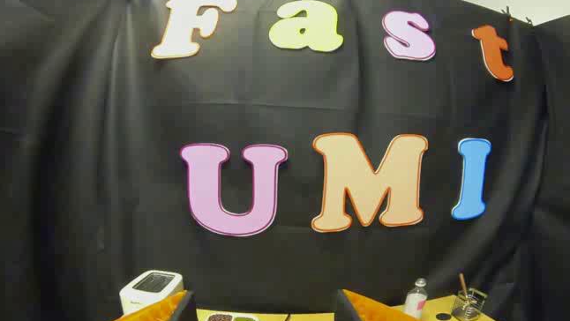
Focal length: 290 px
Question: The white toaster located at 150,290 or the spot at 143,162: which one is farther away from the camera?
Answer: The spot at 143,162 is the more distant one.

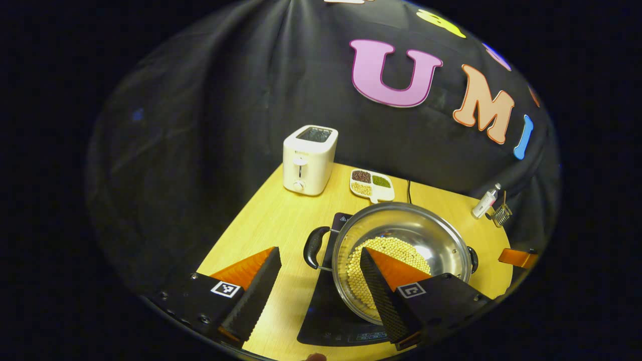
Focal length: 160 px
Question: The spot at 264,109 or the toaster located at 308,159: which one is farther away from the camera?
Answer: The spot at 264,109 is the more distant one.

